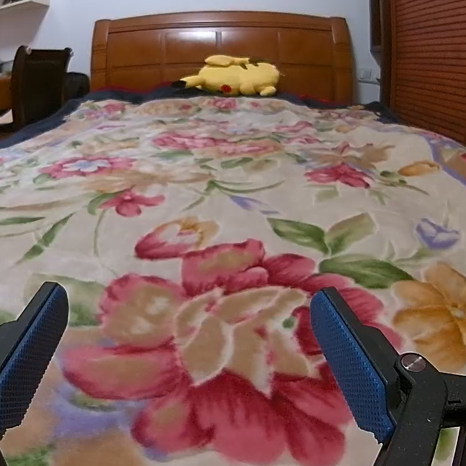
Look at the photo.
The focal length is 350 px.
Quick one: the yellow plush toy or the floral bedspread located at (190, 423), which is farther out from the camera?
the yellow plush toy

need distance the floral bedspread located at (190, 423) to the wooden headboard located at (142, 53)
(Unit: meters)
approx. 1.93 metres

length the yellow plush toy please
(Unit: meters)
approx. 0.38 metres

